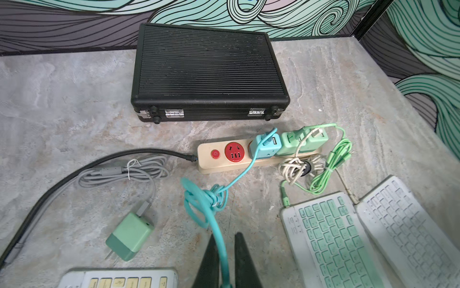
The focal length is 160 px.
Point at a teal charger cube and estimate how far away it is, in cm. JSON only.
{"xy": [125, 241], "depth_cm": 21.9}
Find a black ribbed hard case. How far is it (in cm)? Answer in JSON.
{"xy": [208, 73], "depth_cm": 31.4}
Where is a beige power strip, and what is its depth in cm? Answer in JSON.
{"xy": [214, 162], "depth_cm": 28.2}
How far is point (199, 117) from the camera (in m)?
0.320
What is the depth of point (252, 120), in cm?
36.3
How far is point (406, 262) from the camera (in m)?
0.286
